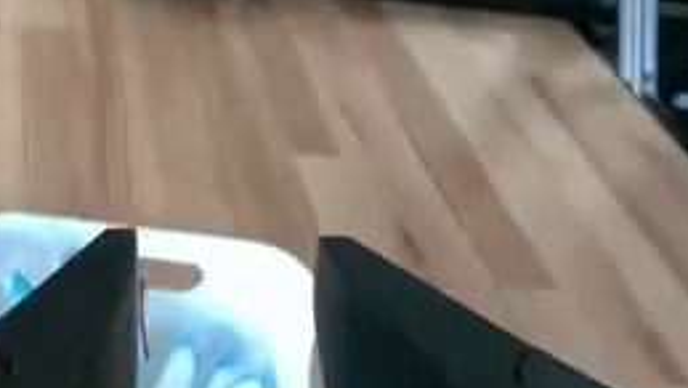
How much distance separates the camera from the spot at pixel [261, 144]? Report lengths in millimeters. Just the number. 529
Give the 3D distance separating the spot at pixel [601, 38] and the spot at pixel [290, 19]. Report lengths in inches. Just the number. 11.6
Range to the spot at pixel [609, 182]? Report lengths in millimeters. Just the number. 629
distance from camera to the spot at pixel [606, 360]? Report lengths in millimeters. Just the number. 494
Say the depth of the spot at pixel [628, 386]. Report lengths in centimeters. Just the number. 48.4
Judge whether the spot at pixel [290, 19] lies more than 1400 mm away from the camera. no
